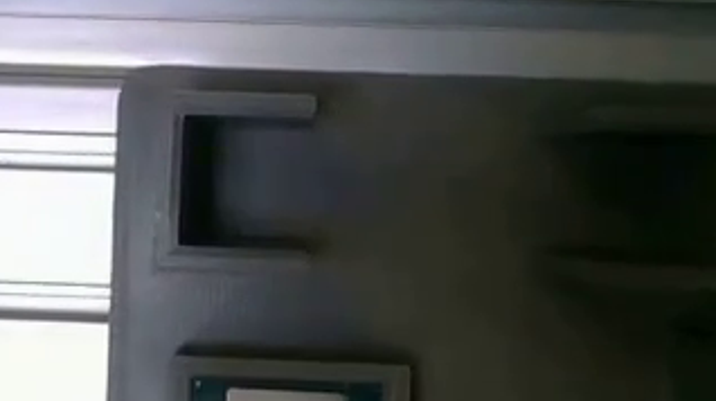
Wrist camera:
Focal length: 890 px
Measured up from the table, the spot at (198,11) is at zero centimetres.
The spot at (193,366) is two centimetres above the table.
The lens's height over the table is twenty-three centimetres.
